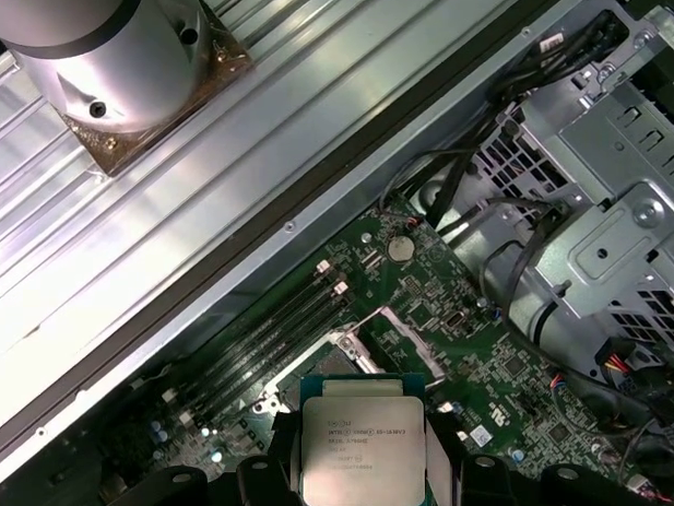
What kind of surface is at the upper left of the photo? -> It is a silver metal surface with long parallel grooves.
I'd like the distance from the camera to the point seen at (409, 331). (Unit: centimeters) -> 32 centimeters
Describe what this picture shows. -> A gripper with black fingers holds a processor above a green motherboard in an open computer case, next to a grooved metal surface with a silver cylindrical mount on it.
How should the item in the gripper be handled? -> Gently, by its edges
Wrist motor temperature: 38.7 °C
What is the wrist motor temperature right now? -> The wrist motor temperature is 38.7 °C.
